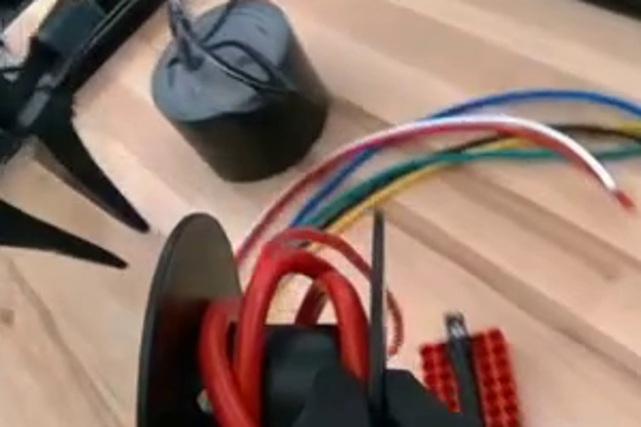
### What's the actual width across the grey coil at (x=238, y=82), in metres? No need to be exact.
That'd be about 0.13 metres.

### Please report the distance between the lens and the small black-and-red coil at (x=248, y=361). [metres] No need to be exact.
0.12 metres from the camera.

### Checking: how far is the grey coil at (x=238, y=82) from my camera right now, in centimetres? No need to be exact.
I'd say 44 centimetres.

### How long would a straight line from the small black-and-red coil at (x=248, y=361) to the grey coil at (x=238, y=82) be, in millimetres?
Just about 350 millimetres.

